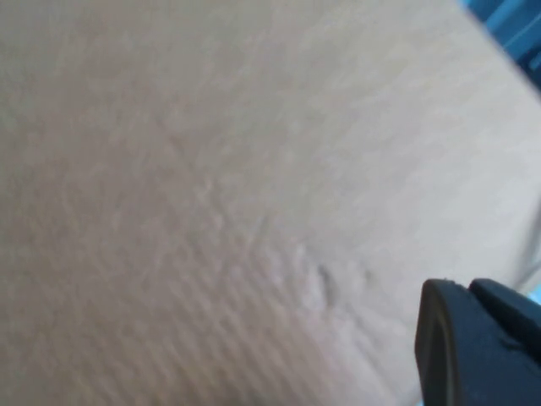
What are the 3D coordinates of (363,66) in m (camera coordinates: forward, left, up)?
(0.158, -0.030, 0.043)

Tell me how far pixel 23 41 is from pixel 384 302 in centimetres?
10.9

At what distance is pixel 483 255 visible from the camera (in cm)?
15.6

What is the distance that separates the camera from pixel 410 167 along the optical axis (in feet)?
0.505

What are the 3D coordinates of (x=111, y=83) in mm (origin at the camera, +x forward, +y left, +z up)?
(124, 37, 30)

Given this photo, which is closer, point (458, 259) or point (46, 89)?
point (46, 89)

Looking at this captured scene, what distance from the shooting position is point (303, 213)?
0.136m

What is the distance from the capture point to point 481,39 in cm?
18.2

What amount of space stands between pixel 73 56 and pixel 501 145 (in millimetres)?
132

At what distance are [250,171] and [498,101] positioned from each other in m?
0.097

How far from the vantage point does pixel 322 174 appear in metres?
0.141

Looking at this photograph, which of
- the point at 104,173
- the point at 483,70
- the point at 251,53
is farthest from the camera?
the point at 483,70

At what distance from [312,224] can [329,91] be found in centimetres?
4.1

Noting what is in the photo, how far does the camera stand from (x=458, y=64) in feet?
0.570

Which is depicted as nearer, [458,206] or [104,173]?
[104,173]

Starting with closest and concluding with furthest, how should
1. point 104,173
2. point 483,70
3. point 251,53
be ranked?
point 104,173, point 251,53, point 483,70

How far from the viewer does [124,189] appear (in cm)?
11.8

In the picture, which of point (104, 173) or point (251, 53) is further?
point (251, 53)

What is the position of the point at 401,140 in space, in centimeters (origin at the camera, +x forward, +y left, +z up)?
(15.5, -4.0, 2.0)

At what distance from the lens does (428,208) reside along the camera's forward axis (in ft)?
0.500

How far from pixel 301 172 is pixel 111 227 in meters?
0.052

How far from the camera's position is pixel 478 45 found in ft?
0.591
